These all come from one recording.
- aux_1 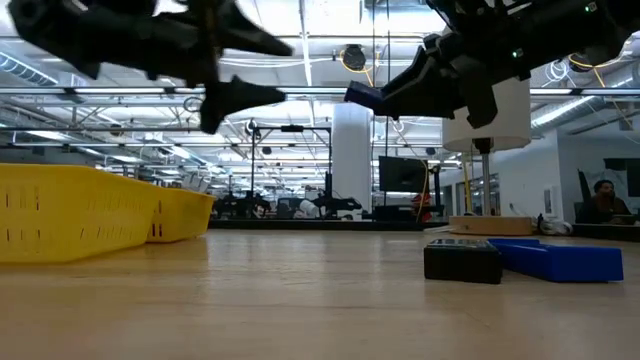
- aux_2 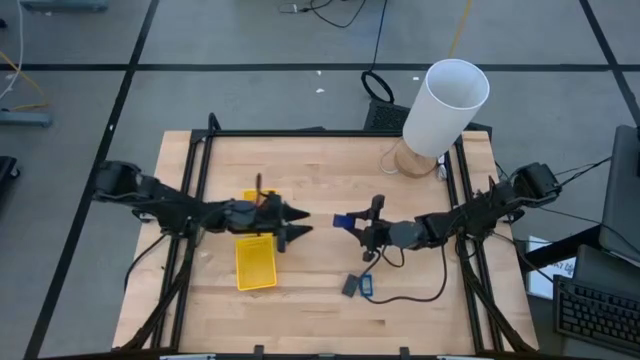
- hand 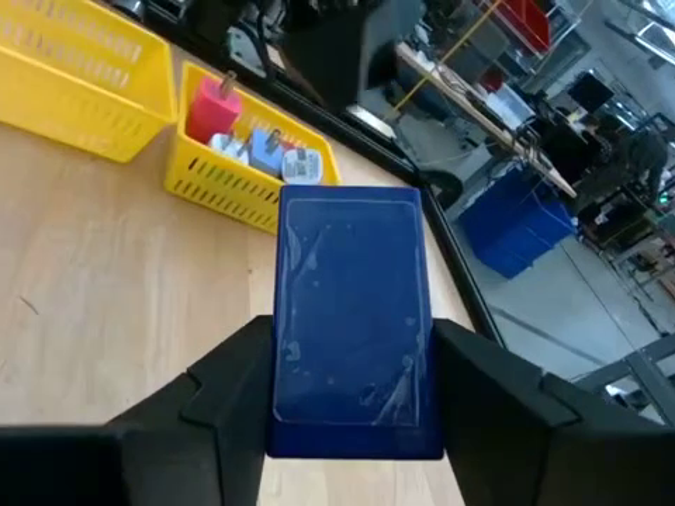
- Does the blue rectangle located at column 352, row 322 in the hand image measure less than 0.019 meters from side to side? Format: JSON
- {"estimate": false}
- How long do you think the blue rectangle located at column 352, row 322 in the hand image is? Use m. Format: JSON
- {"estimate_m": 0.058}
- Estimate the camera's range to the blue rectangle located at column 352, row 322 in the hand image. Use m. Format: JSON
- {"estimate_m": 0.094}
